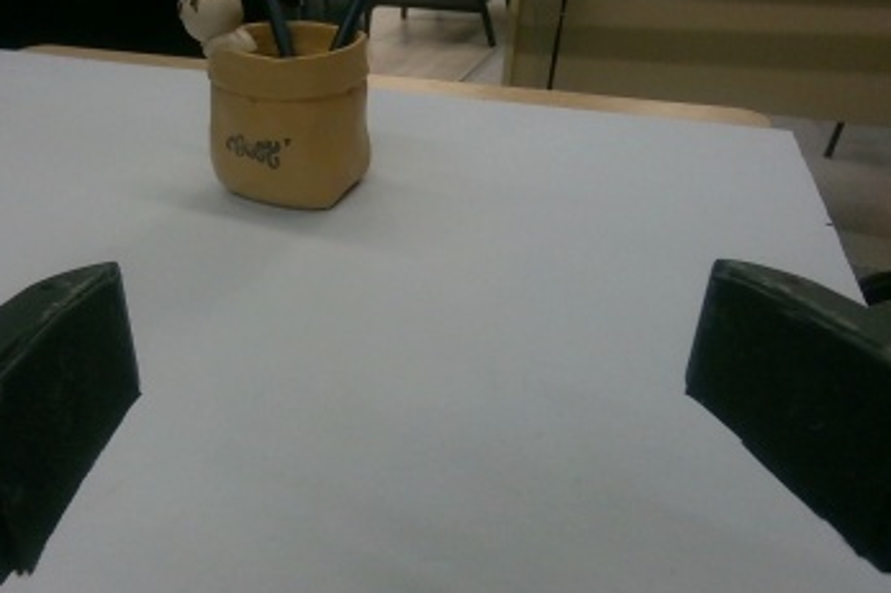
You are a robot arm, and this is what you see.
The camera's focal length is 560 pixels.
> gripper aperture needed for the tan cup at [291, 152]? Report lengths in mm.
The tan cup at [291, 152]: about 77 mm.
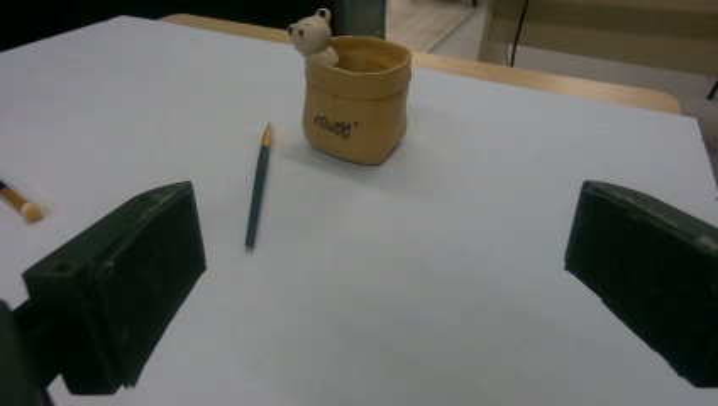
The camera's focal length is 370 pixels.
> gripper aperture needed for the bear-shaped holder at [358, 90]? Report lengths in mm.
The bear-shaped holder at [358, 90]: about 77 mm.
